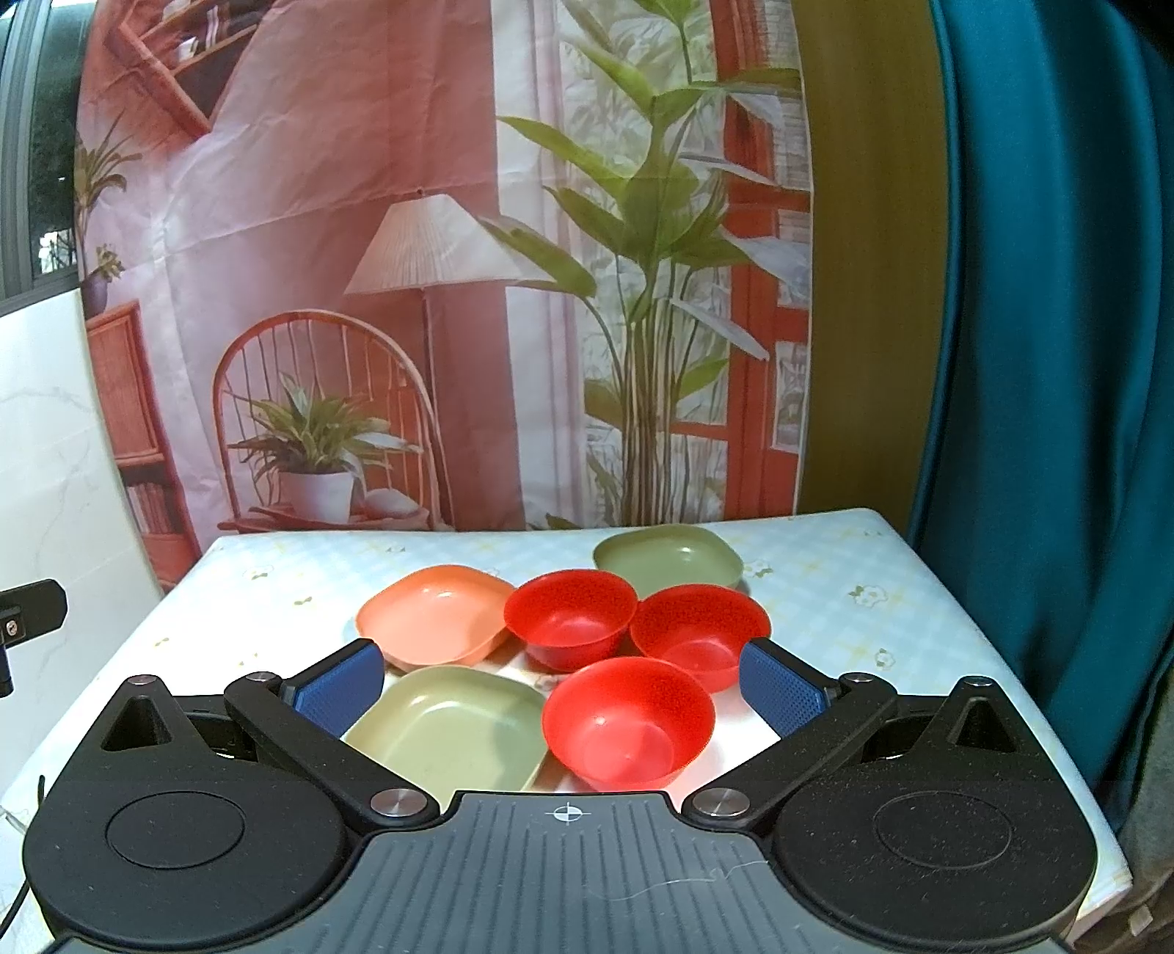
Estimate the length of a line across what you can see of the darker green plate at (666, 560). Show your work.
Real size ≈ 15.7 cm
Edges: (595, 566), (739, 555)
Size in the image = sqrt((739 - 595)^2 + (566 - 555)^2) = 144 px
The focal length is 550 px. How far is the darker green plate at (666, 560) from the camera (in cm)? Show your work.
Distance from the camera = focal length * real size / size in the image = 550 * 15.7 / 144 = 60.0 cm
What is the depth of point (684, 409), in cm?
69.1
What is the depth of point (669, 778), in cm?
32.5
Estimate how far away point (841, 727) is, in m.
0.070
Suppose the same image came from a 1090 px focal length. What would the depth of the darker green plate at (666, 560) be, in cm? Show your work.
Distance from the camera = focal length * real size / size in the image = 1090 * 15.7 / 144 = 118.8 cm
